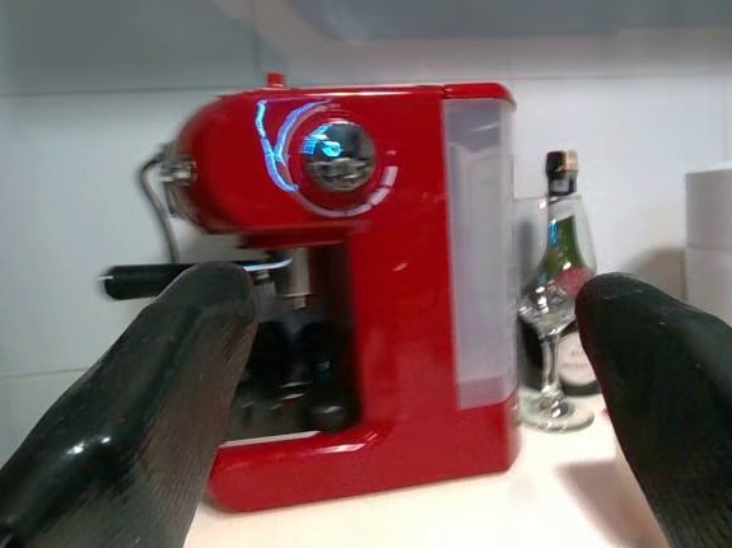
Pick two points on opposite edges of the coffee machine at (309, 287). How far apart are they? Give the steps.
Actual span ≈ 27.0 cm
Edge pixels: (307, 87), (313, 499)
Span in the image = sqrt((313 - 307)^2 + (499 - 87)^2) = 412 px
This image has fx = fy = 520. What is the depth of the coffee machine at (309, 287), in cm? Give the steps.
Distance from the camera = focal length * actual span / span in the image = 520 * 27.0 / 412 = 34.1 cm
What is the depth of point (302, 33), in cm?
53.4
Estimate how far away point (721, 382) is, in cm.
6.2
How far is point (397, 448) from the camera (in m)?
0.354
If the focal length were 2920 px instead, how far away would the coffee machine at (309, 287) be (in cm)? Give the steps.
Distance from the camera = focal length * actual span / span in the image = 2920 * 27.0 / 412 = 191.4 cm
